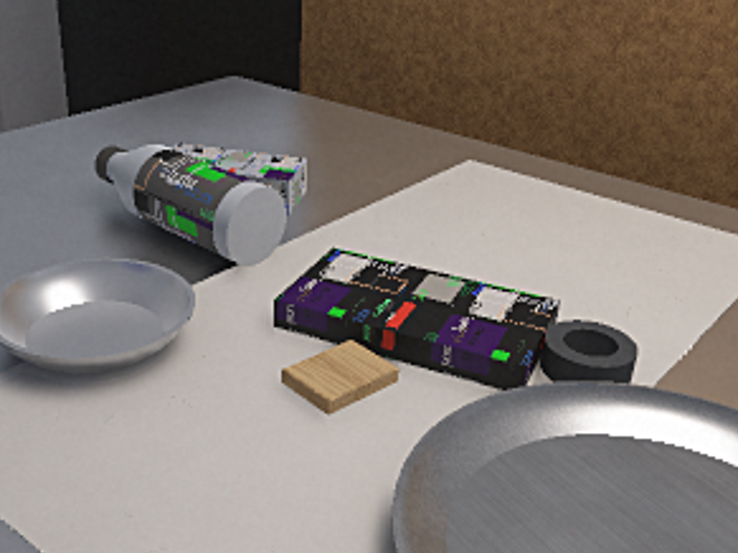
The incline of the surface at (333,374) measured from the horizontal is 0 deg.
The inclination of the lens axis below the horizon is 27 deg.
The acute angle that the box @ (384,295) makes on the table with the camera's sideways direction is 23 deg.
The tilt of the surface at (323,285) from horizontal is 0 deg.
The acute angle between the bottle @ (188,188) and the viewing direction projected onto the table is 52 deg.
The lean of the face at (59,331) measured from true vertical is 90 deg.
